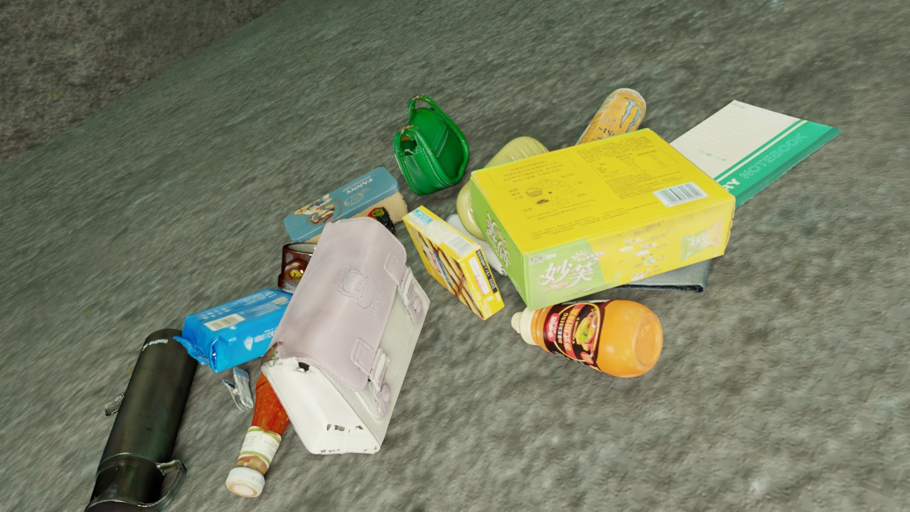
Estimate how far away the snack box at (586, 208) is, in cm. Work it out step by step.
Opposite edges: (490, 248), (721, 186)
Real size ≈ 23.7 cm
Size in pixels = sqrt((721 - 490)^2 + (248 - 186)^2) = 239 px
Focal length ≈ 650 px
Depth = focal length * real size / size in pixels = 650 * 23.7 / 239 = 64.5 cm
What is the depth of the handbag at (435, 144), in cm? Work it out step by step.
Opposite edges: (423, 95), (423, 195)
Real size ≈ 14.6 cm
Size in pixels = 195 - 95 = 100 px
Depth = focal length * real size / size in pixels = 650 * 14.6 / 100 = 94.9 cm
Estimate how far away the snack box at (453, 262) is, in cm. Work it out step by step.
Opposite edges: (403, 216), (503, 306)
Real size ≈ 15.2 cm
Size in pixels = sqrt((503 - 403)^2 + (306 - 216)^2) = 135 px
Depth = focal length * real size / size in pixels = 650 * 15.2 / 135 = 73.2 cm
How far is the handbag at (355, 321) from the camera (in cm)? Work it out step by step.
Opposite edges: (384, 226), (306, 448)
Real size ≈ 23.5 cm
Size in pixels = sqrt((384 - 306)^2 + (448 - 226)^2) = 235 px
Depth = focal length * real size / size in pixels = 650 * 23.5 / 235 = 65.0 cm
